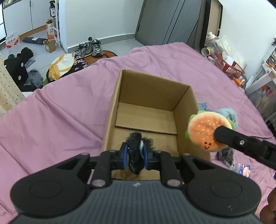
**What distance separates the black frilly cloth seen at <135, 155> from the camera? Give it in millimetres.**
That's 128 millimetres.

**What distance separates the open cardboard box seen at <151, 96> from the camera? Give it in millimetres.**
That's 284 millimetres.

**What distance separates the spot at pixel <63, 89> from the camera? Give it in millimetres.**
That's 293 millimetres.

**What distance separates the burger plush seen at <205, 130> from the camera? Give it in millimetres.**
That's 133 millimetres.

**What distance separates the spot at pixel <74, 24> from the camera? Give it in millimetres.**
That's 860 millimetres.

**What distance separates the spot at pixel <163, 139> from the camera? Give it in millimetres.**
That's 270 millimetres.

